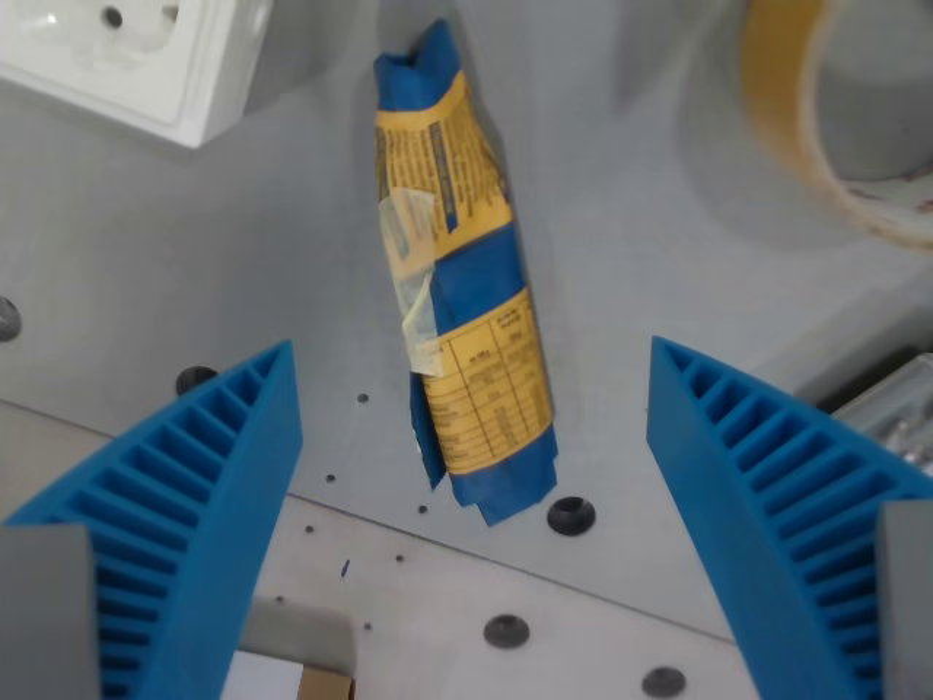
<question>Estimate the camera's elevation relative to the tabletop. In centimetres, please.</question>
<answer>The camera is 27.0 centimetres above the tabletop.</answer>
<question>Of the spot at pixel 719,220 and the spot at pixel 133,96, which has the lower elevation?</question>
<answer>Of the spot at pixel 719,220 and the spot at pixel 133,96, the spot at pixel 719,220 is lower.</answer>
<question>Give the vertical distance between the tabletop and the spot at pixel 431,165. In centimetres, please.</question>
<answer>The spot at pixel 431,165 is 3.2 centimetres above the tabletop.</answer>
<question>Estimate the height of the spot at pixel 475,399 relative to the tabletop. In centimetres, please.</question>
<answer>Measured up from the tabletop, the spot at pixel 475,399 is at 3.0 centimetres.</answer>
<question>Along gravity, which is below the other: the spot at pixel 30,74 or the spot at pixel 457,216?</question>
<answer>Of the spot at pixel 30,74 and the spot at pixel 457,216, the spot at pixel 457,216 is lower.</answer>
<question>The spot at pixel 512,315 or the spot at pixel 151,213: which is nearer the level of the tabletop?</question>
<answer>The one that's lower is the spot at pixel 151,213.</answer>
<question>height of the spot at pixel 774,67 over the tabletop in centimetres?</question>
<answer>Measured up from the tabletop, the spot at pixel 774,67 is at 2.9 centimetres.</answer>
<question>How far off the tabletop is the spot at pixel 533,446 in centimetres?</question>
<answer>Measured up from the tabletop, the spot at pixel 533,446 is at 2.4 centimetres.</answer>
